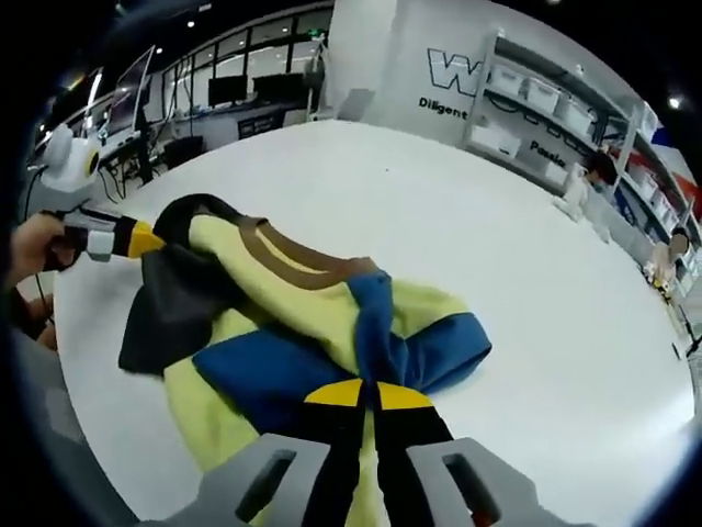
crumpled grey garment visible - False
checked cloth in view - False
